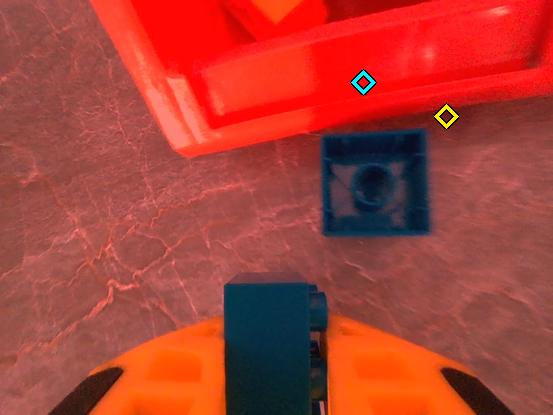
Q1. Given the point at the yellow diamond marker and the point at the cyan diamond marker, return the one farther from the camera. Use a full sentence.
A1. Of the point at the yellow diamond marker and the point at the cyan diamond marker, the camera is farther from the point at the yellow diamond marker.

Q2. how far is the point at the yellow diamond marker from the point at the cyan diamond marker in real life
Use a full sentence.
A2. Between the point at the cyan diamond marker and the point at the yellow diamond marker, the distance is 0.047 metres.

